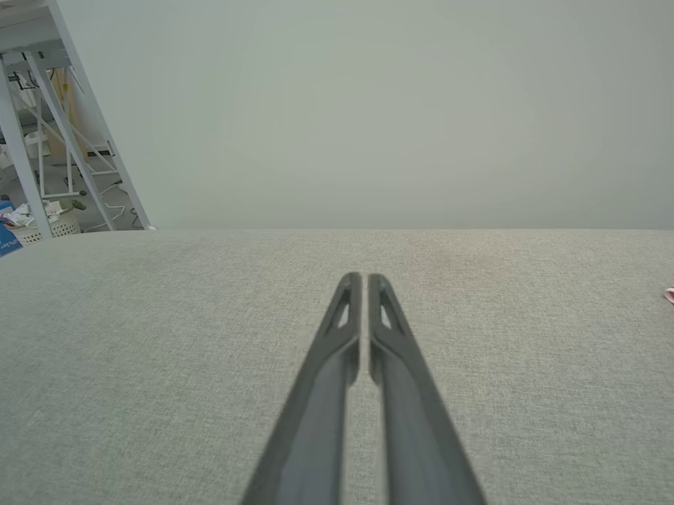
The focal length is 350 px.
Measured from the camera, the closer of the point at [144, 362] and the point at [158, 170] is the point at [144, 362].
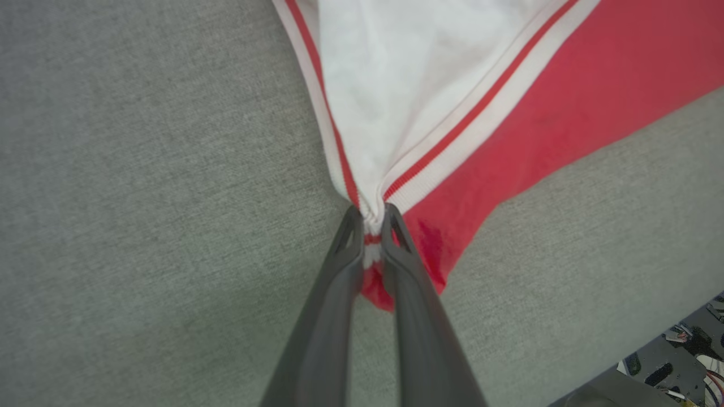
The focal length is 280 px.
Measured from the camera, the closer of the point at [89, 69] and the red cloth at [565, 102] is the point at [89, 69].
